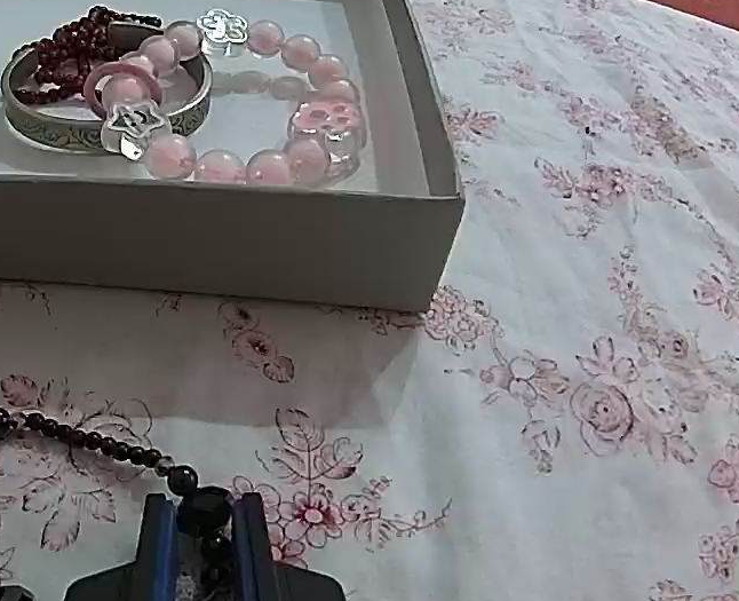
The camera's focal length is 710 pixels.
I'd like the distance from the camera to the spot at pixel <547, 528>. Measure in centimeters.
13.9
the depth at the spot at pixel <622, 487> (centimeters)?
14.9
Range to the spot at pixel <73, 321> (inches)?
5.9
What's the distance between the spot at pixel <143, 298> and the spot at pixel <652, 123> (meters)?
0.218
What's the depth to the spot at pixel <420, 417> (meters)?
0.152
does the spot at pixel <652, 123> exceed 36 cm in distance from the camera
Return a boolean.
false
